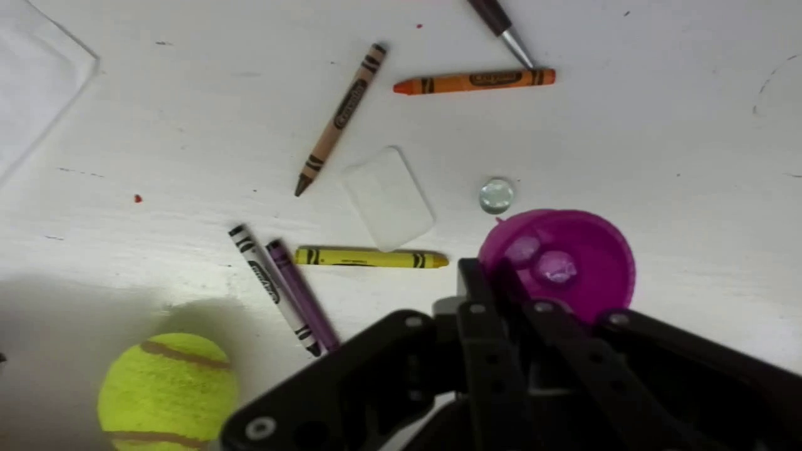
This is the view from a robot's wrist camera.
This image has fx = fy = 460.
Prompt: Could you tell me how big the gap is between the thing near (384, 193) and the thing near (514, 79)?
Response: 0.030m.

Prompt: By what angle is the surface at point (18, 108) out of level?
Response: 2°.

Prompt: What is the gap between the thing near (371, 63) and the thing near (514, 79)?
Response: 0.012m.

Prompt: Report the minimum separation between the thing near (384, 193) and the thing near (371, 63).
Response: 0.013m.

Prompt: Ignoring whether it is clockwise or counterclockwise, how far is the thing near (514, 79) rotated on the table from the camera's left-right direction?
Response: 4°.

